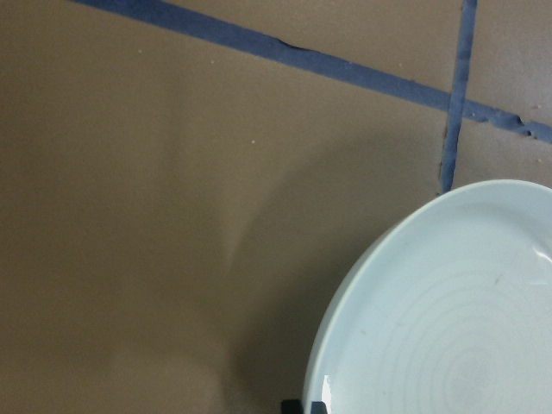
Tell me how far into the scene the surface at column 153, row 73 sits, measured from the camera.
The camera is 15.1 cm from the surface at column 153, row 73.
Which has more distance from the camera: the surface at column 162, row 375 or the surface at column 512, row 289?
I think the surface at column 512, row 289.
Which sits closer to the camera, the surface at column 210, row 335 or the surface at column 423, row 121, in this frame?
It looks like the surface at column 210, row 335 is nearer.
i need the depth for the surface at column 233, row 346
About 16.9 cm from the camera.
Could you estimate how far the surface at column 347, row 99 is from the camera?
Somewhere near 18.4 cm.
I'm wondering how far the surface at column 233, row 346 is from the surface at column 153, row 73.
About 11.4 cm, straight-line.
